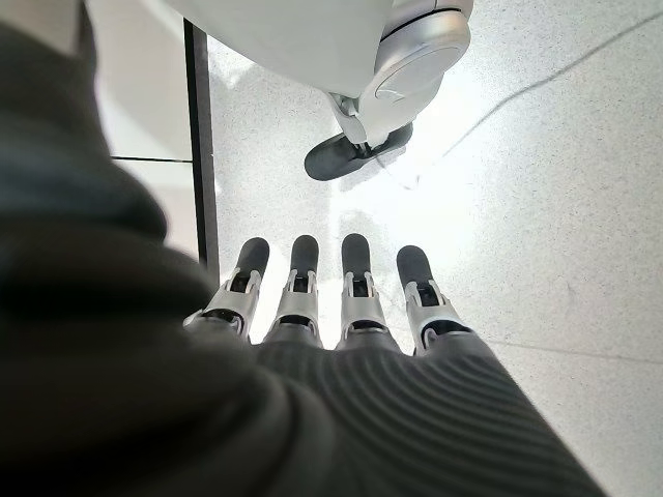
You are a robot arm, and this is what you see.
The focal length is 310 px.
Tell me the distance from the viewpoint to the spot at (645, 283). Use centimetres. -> Around 45.3 cm.
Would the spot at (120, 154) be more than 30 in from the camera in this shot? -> No.
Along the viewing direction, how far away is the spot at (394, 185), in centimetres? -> Around 52.2 cm.
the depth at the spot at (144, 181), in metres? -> Around 0.428 m.
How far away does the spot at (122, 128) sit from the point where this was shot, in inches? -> Around 15.4 in.
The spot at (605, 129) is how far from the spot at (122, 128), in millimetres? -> Around 651 mm.
